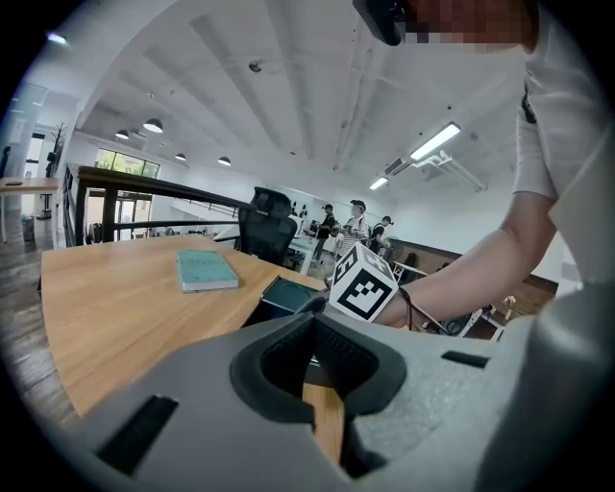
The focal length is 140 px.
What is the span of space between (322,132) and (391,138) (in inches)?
75.99

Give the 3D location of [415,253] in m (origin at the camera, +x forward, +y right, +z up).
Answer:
(3.758, 3.158, -0.284)

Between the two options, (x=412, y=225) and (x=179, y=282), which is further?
(x=412, y=225)

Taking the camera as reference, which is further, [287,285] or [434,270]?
[434,270]

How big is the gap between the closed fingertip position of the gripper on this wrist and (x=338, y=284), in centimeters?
6.9

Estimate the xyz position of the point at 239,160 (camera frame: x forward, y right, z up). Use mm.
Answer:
(5355, -2969, 3536)

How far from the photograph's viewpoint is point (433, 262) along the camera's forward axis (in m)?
2.95

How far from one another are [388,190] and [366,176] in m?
1.12

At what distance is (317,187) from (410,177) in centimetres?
331.2

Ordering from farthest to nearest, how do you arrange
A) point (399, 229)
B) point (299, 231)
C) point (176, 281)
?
1. point (399, 229)
2. point (299, 231)
3. point (176, 281)

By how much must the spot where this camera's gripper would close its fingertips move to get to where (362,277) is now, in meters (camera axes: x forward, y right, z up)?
(0.054, 0.055, 0.014)

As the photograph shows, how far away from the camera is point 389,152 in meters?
3.21

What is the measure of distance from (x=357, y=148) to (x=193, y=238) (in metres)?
4.55

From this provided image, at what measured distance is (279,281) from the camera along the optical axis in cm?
42.9

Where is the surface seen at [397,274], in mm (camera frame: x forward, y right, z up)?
(3356, 2256, -789)

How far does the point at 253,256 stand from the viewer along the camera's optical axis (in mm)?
1115

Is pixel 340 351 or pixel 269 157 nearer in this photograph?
pixel 340 351

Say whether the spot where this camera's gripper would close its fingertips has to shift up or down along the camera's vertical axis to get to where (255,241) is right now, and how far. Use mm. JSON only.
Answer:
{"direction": "up", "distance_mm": 69}

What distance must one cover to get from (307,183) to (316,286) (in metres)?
5.48

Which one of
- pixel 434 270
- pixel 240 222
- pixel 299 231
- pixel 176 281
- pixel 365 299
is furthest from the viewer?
pixel 434 270

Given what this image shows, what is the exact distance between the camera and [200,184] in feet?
18.24

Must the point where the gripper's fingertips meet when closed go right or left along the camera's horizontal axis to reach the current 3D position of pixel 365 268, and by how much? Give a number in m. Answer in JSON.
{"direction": "right", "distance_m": 0.058}

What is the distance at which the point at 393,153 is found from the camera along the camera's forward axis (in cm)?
315.3

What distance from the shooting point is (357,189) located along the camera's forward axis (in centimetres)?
541.6

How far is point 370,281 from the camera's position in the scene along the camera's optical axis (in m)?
0.16

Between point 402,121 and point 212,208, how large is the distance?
299.17 inches

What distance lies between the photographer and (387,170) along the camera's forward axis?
10.425 feet
